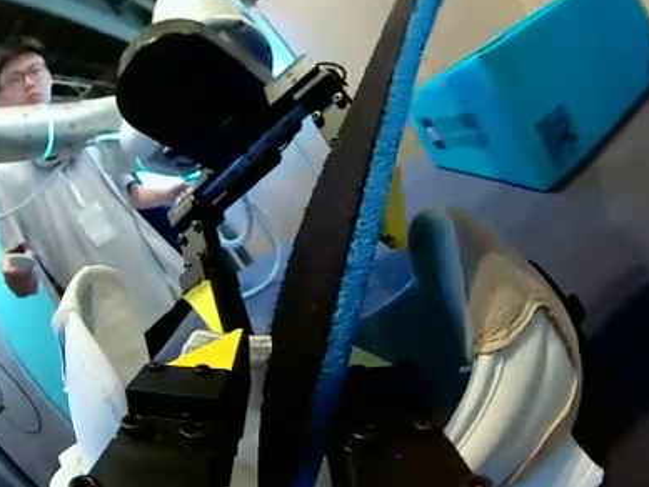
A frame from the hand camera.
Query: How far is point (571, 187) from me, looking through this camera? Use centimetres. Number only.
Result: 26
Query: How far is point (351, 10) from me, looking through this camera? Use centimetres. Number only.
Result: 167
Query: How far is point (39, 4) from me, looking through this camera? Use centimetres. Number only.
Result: 244
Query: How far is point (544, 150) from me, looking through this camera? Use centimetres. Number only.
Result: 27
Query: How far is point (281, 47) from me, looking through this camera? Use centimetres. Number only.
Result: 173
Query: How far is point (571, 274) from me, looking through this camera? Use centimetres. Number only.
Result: 19
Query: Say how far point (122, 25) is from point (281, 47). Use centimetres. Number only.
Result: 437
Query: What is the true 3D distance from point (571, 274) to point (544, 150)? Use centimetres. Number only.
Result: 14
